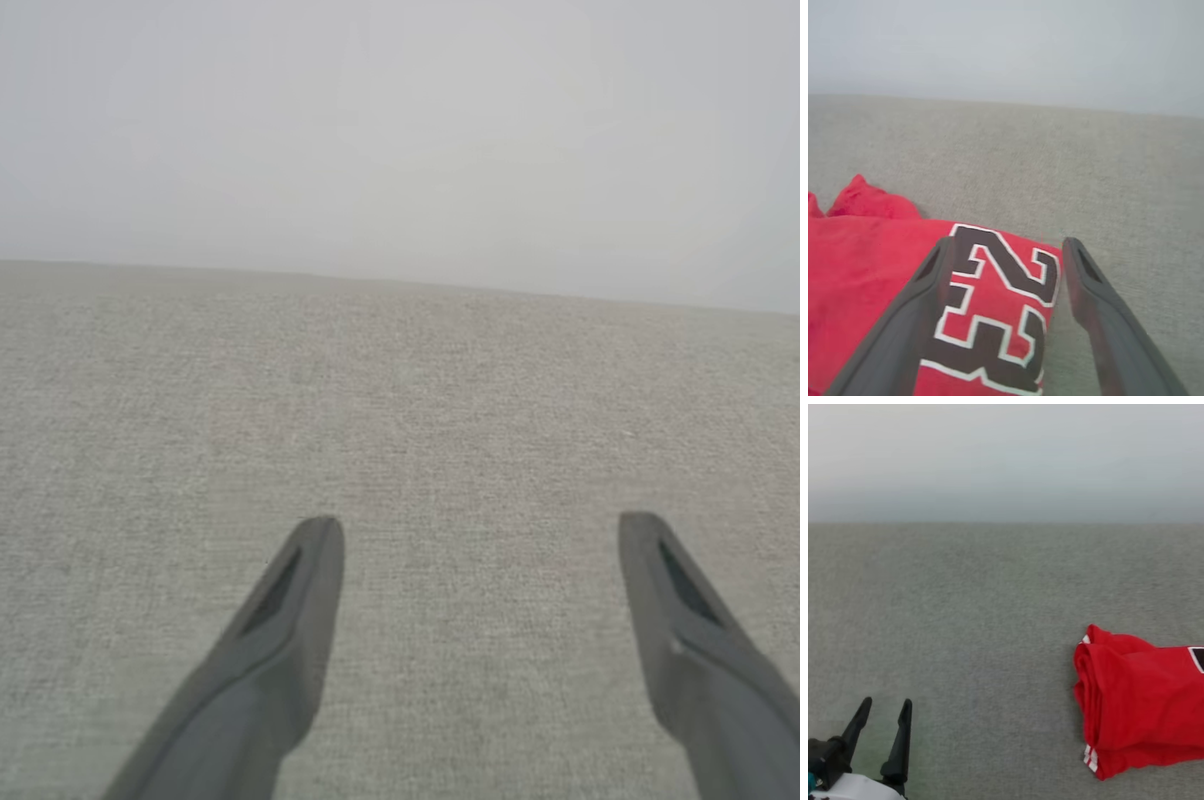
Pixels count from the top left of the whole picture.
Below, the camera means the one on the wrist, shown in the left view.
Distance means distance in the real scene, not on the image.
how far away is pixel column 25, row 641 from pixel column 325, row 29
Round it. 18 inches.
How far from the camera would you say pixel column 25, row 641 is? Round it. 8 inches.
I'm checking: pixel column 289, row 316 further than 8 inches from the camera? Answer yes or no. Yes.
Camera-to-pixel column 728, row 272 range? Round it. 24 inches.
